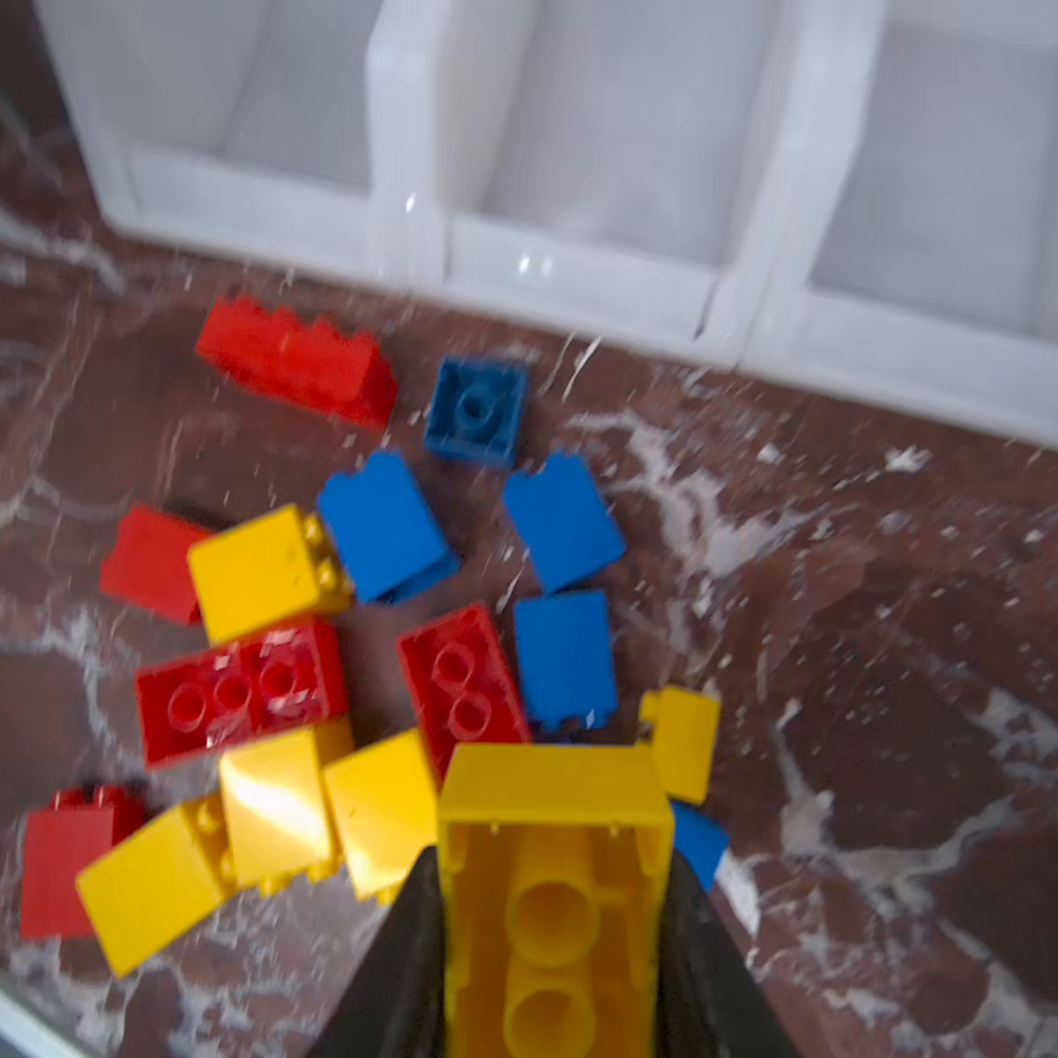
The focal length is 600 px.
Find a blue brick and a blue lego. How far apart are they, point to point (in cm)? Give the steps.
Blue brick: at (561, 622), depth: about 20.8 cm
Blue lego: at (397, 556), depth: about 19.9 cm
Difference in the image plane: about 5.9 cm
Depth difference = 20.8 - 19.9 = 0.9 cm
Straight-line distance = sqrt(difference in the image plane^2 + depth difference^2) = sqrt(5.9^2 + 0.9^2) = 6.0 cm
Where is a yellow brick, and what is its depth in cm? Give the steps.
Location: (267, 575)
Opposite edges: (254, 520), (281, 621)
Span in pixels = sqrt((281 - 254)^2 + (621 - 520)^2) = 105 px
Actual span: about 3.4 cm
Distance from the camera = focal length * actual span / span in pixels = 600 * 3.4 / 105 = 19.4 cm
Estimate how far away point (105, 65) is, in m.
0.21
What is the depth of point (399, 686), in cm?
22.4
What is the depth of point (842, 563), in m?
0.22
